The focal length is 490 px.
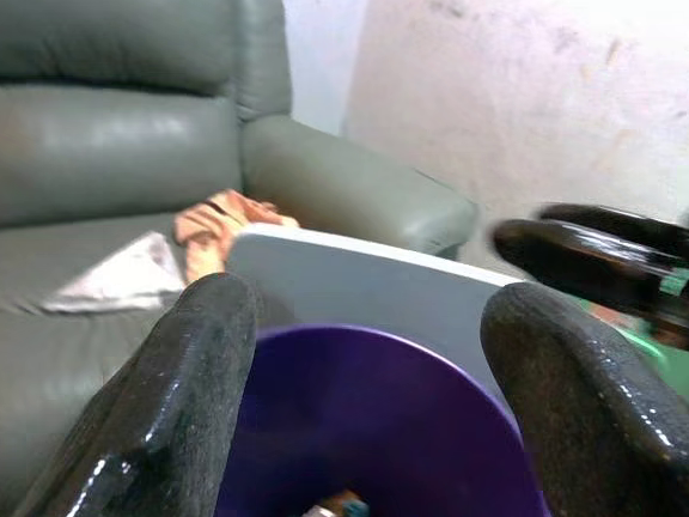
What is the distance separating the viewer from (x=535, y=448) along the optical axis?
0.269ft

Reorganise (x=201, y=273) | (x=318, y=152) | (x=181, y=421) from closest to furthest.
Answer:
1. (x=181, y=421)
2. (x=201, y=273)
3. (x=318, y=152)

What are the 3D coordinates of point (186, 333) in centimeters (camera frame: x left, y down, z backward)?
(2.3, 1.1, -7.1)

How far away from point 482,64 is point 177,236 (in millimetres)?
835

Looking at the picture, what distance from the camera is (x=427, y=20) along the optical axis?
1290mm

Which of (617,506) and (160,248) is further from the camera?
(160,248)

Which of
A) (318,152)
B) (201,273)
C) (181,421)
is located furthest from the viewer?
(318,152)

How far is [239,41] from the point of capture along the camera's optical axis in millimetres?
1054

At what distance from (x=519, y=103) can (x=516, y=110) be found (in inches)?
0.69

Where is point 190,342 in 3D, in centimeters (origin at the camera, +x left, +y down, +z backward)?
(2.2, 1.2, -6.9)

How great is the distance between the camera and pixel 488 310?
4.03 inches

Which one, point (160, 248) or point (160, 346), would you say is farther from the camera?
point (160, 248)

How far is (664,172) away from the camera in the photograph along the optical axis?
2.963ft

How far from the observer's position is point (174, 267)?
79.1 centimetres

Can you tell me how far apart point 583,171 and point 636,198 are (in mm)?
121

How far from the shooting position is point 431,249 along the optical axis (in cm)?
79.9

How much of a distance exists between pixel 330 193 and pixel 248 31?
46.0cm

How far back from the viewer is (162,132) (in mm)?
939

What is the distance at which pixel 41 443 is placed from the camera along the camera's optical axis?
51.4cm

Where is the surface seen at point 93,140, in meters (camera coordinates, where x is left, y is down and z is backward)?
(0.456, -0.215, -0.872)

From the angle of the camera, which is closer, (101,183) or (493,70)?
(101,183)

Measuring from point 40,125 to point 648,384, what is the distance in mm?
999

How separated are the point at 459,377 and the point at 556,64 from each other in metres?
0.870
